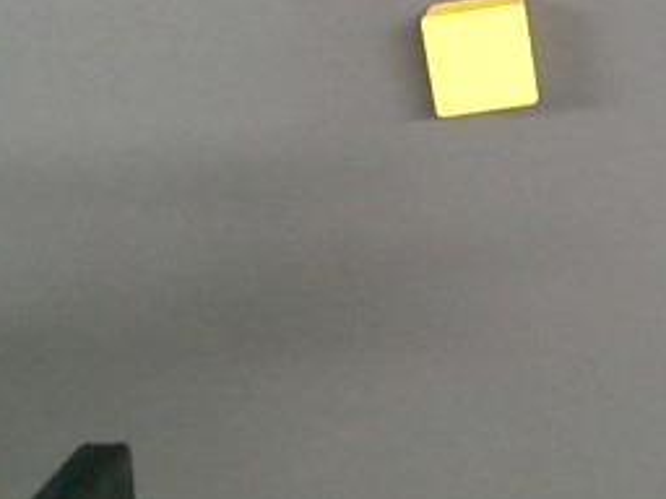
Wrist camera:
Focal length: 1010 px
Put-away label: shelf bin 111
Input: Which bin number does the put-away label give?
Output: Bin 111
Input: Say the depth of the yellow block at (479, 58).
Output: 18.7 in
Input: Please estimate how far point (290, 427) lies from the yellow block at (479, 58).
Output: 10.2 in
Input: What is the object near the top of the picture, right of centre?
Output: A yellow block
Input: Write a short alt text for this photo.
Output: A yellow block sits on a plain grey surface, with a dark shape at the lower left edge.
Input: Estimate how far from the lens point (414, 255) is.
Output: 22.4 in
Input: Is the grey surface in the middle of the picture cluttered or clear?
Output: The middle of the grey surface is clear, with nothing on it.
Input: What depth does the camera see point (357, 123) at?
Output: 21.5 in
